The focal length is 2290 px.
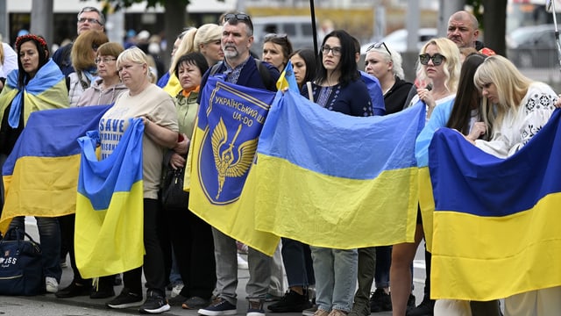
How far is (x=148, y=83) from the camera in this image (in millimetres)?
17663

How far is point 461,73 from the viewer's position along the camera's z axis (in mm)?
14342

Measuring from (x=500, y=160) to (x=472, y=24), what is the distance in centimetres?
511

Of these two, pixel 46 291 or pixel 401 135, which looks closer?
pixel 401 135

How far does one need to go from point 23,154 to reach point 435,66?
4.54 meters

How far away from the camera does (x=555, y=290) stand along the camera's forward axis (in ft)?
44.1

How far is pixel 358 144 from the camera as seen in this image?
604 inches

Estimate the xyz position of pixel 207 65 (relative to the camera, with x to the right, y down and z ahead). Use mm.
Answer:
(-580, -733, 18129)

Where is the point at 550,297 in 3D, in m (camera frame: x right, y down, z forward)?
(1.59, 0.82, 13.46)

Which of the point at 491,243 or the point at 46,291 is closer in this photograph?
the point at 491,243

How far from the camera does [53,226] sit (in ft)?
62.0

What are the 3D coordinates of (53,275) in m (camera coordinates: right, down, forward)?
(-1.87, 0.97, 18.92)

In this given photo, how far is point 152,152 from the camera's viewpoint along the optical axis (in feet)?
57.2

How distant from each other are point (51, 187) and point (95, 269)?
4.38ft

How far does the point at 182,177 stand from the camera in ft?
56.9

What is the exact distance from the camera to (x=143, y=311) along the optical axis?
17213 mm

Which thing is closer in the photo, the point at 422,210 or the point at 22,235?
the point at 422,210

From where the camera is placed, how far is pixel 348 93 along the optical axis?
16.0 metres

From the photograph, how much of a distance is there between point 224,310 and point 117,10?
33.7 m

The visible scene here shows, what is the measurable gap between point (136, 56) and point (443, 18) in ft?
66.9

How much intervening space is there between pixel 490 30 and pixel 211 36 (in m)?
21.7
